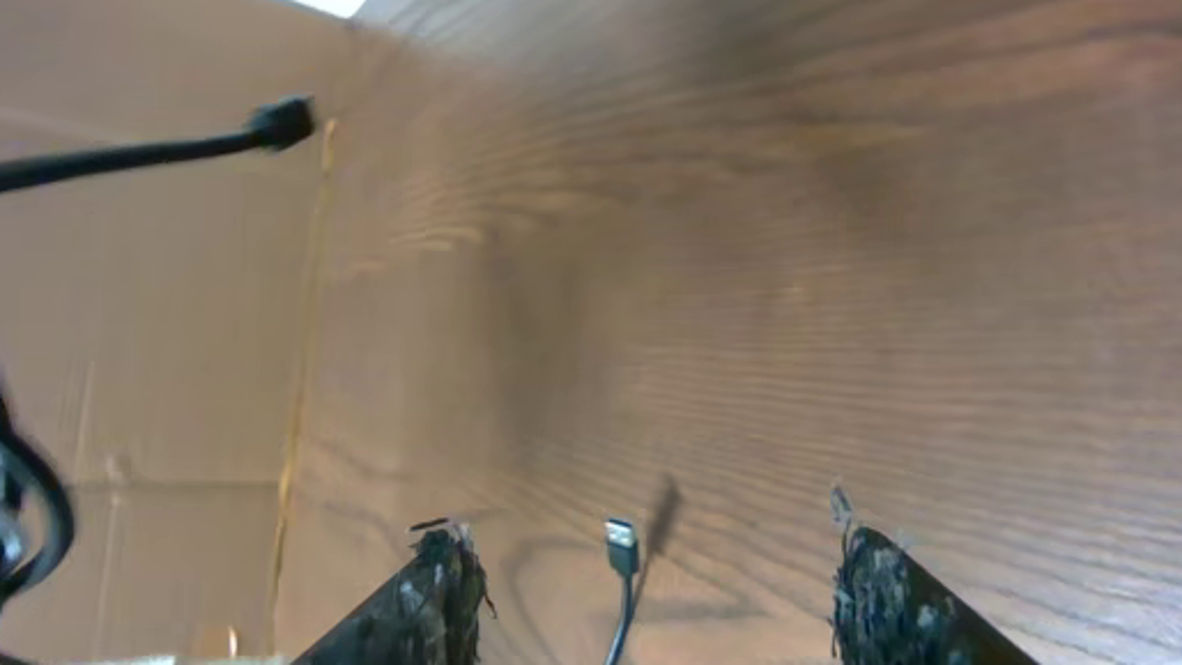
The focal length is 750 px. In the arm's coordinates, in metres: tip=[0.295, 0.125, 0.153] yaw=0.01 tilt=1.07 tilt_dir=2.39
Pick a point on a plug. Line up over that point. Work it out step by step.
Plug: at (624, 553)
Going straight down, the gripper lands at: (1149, 550)
Gap right in the image ≈ -0.230 m
Gap up in the image ≈ -0.014 m
Image right, in the arm's axes = (cos(yaw), sin(yaw)) = (cos(0.01), sin(0.01)) = (1.000, 0.010)
Image up, in the arm's axes = (-sin(yaw), cos(yaw)) = (-0.010, 1.000)
Move = gap right · image right + gap up · image up = -0.230 · (1.000, 0.010) + (-0.014) · (-0.010, 1.000) = (-0.230, -0.016) m
Target = tip + move = (0.295, 0.125) + (-0.230, -0.016) = (0.065, 0.109) m
Length of the move = √((-0.230)² + (-0.016)²) = 0.231 m
Lined up to begin with (within 0.02 m)? 0.231 ≥ 0.02, so no
